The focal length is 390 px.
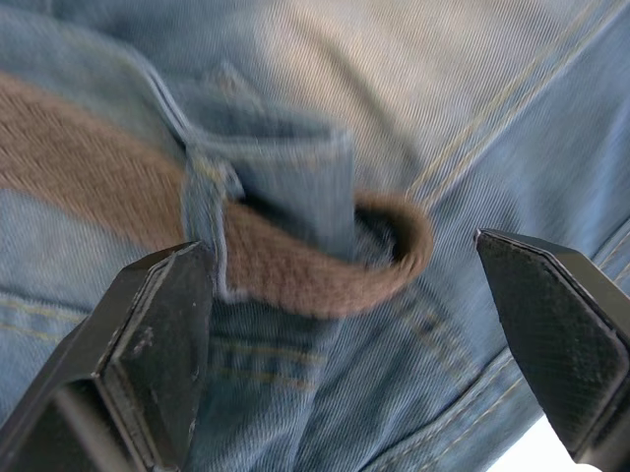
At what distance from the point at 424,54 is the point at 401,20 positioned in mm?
16

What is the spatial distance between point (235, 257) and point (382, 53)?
0.305 ft

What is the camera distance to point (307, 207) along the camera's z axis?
0.315 feet

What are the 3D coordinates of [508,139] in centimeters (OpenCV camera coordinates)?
(6.8, -3.2, 13.3)

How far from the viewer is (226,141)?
0.098 m

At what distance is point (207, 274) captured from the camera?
91mm

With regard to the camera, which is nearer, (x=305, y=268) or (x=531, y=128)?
(x=305, y=268)

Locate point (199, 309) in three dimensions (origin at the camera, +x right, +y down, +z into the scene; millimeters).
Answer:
(-25, 17, 86)

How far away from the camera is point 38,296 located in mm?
114

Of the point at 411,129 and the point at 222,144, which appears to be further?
the point at 411,129

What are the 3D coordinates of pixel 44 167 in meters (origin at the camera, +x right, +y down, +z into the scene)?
(-0.075, -0.018, 0.108)

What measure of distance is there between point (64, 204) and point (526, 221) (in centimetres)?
14.6

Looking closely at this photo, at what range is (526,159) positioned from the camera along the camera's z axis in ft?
0.440

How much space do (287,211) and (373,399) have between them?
0.061 meters

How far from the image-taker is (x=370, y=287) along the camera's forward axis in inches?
3.80

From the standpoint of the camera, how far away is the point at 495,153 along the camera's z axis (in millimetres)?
132

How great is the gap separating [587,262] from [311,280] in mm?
58

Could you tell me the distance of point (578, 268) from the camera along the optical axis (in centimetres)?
7.0

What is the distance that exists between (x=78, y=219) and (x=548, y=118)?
0.158m

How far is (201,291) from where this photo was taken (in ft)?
0.286

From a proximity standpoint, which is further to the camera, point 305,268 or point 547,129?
point 547,129
